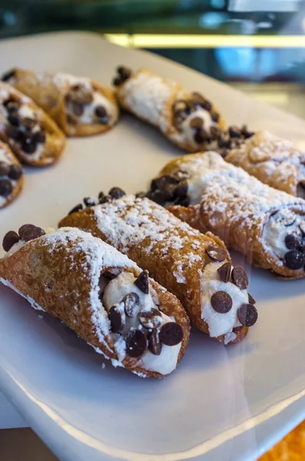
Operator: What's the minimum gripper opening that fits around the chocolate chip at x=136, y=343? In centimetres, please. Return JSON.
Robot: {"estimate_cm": 1.1}
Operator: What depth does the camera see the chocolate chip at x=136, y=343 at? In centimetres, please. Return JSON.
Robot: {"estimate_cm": 31.3}
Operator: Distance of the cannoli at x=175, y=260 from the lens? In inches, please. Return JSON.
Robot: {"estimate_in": 13.6}
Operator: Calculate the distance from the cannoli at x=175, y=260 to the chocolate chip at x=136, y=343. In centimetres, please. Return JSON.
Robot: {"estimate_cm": 4.9}
